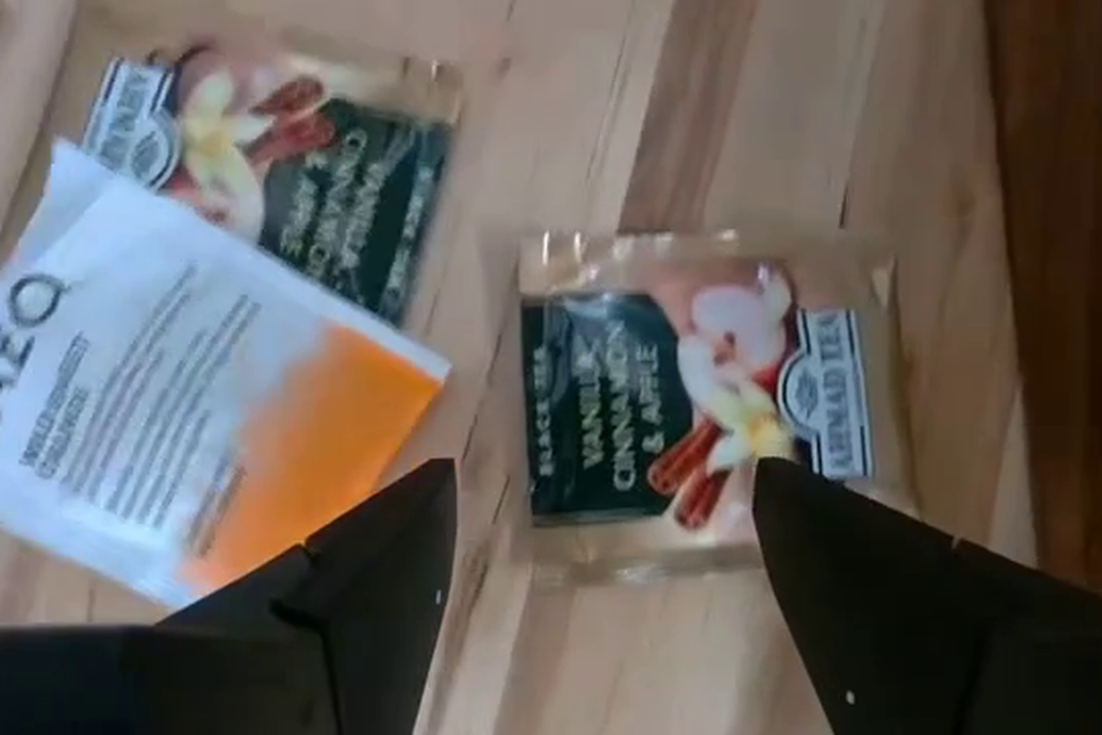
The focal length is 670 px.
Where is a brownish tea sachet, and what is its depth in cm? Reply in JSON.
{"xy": [709, 355], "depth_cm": 12.9}
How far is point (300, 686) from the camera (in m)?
0.053
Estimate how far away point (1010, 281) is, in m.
0.138
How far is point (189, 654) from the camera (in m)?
0.039
